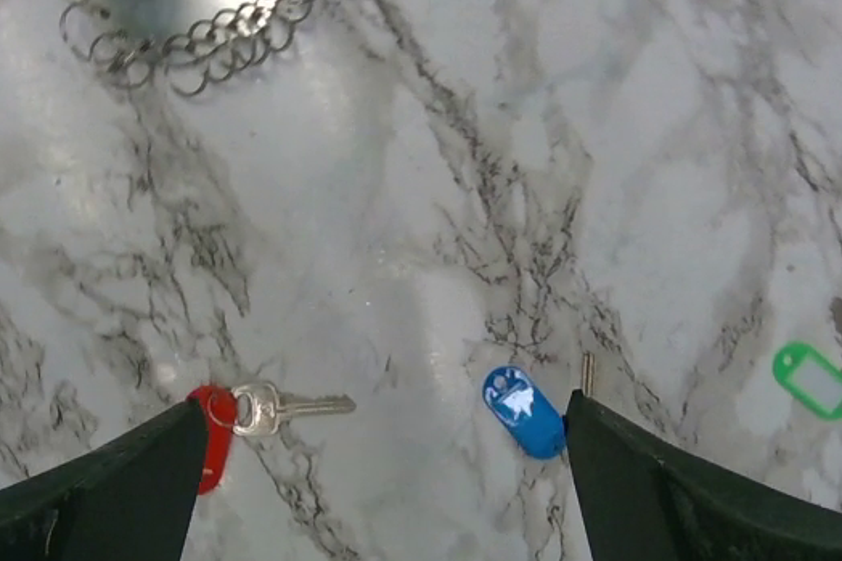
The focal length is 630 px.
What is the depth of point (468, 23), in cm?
26.6
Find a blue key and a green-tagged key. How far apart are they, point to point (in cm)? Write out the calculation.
Blue key: at (521, 412), depth ≈ 28.3 cm
Green-tagged key: at (818, 378), depth ≈ 30.3 cm
Gap in the image plane ≈ 14.9 cm
Depth gap = 30.3 - 28.3 = 2.0 cm
Distance = sqrt(gap in the image plane^2 + depth gap^2) = sqrt(14.9^2 + 2.0^2) = 15.0 cm
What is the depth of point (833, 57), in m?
0.29
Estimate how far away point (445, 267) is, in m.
0.28
